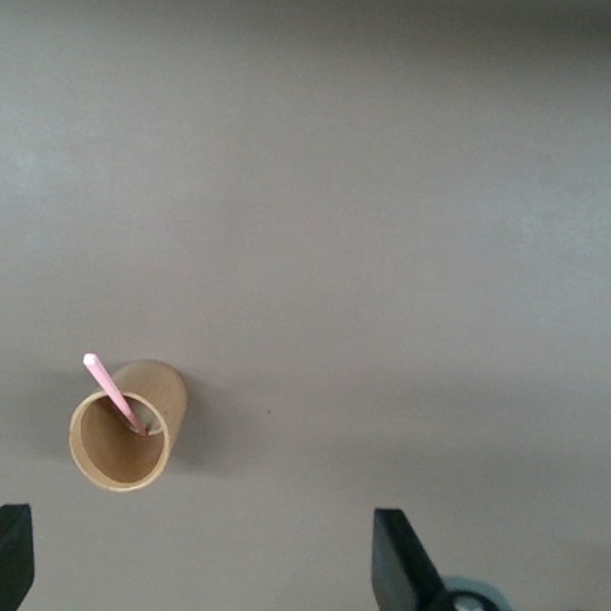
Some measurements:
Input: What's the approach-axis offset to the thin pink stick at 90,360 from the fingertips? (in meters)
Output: about 0.238 m
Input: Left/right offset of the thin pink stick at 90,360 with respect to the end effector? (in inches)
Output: 3.7 in left
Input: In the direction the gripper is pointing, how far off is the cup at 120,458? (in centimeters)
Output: about 31.2 cm
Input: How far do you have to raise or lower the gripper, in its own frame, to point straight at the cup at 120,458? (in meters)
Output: 0.101 m down
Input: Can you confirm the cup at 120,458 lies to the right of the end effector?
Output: nope
